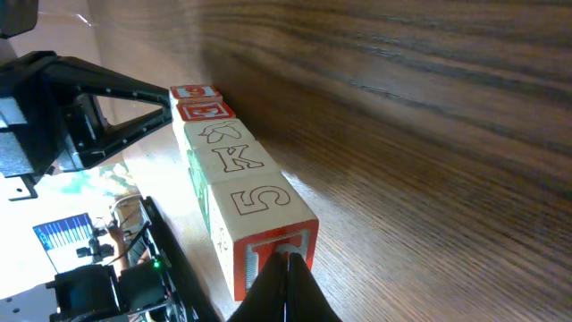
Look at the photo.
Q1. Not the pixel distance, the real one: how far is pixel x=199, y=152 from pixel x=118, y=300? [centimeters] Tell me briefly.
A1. About 37.8 centimeters.

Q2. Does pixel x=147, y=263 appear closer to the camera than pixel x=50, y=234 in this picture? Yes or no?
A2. yes

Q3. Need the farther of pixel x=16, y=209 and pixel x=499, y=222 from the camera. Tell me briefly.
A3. Pixel x=16, y=209 is farther.

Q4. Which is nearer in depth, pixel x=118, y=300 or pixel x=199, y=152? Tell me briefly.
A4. Pretty sure it's pixel x=199, y=152.

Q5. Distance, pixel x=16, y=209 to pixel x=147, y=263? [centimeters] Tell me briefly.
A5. approx 249.9 centimeters

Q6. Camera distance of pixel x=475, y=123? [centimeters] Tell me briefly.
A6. The camera is 7.6 centimeters from pixel x=475, y=123.

